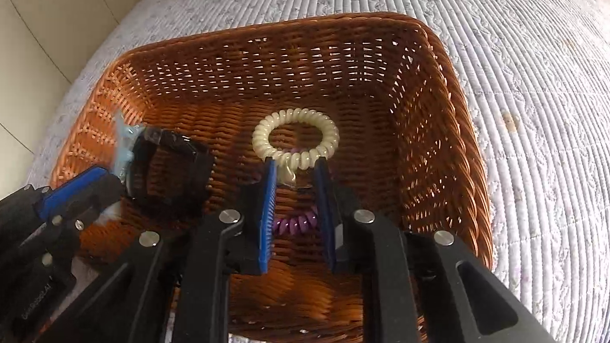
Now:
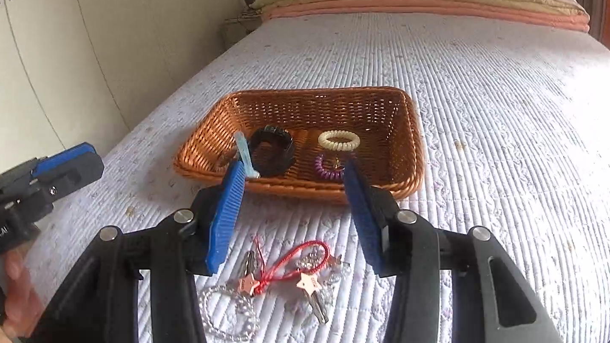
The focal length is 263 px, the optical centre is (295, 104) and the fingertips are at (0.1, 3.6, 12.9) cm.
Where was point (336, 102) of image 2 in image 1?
[287, 49]
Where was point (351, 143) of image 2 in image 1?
[322, 149]
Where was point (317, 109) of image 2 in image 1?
[254, 65]
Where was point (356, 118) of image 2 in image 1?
[329, 76]
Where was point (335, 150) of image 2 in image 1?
[286, 169]
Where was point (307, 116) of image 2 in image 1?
[239, 79]
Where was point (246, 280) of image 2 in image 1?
out of view
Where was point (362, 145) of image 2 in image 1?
[345, 144]
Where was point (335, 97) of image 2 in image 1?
[284, 41]
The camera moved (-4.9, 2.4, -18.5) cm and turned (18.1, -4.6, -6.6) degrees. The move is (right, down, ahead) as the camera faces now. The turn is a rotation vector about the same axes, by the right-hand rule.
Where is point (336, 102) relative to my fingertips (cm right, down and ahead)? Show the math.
In image 1: (287, 49)
Lens distortion: small
Without the rotation = (287, 49) rotated by (-18.1, 4.6, 6.6) degrees = (310, 134)
Shift in y = 134 - 102 = 32 px
Pixels from centre = 134 - 104 = 30 px
Depth = (focal length × move down - pixels from centre × move ahead) / shift = (263 × 2.4 - 30 × (-18.5)) / 32 = (631.2 - (-555)) / 32 = 1186.2 / 32 = 37.1 cm
Right of the camera = (x - centre x) × depth / focal length = (336 - 295) × 37.1 / 263 = 5.8 cm
Down from the camera = (y - centre y) × depth / focal length = (102 - 104) × 37.1 / 263 = -0.3 cm
From the fingertips = (right, down, depth) - fingertips = (5.8, -0.3, 37.1) - (0.1, 3.6, 12.9) = (5.7, -3.9, 24.2) cm
Between the fingers? no
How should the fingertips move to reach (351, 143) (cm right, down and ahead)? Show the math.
In image 1: (322, 149)
Lens distortion: small
Without the rotation = (322, 149) rotated by (-18.1, 4.6, 6.6) degrees = (337, 248)
Shift in y = 248 - 143 = 105 px
Pixels from centre = 248 - 104 = 144 px
Depth = (focal length × move down - pixels from centre × move ahead) / shift = (263 × 2.4 - 144 × (-18.5)) / 105 = (631.2 - (-2664)) / 105 = 3295.2 / 105 = 31.4 cm
Right of the camera ≈ 6.8 cm
Down from the camera ≈ 4.8 cm
From the fingertips = (right, down, depth) - fingertips = (6.8, 4.8, 31.4) - (0.1, 3.6, 12.9) = (6.7, 1.2, 18.5) cm
Between the fingers? no
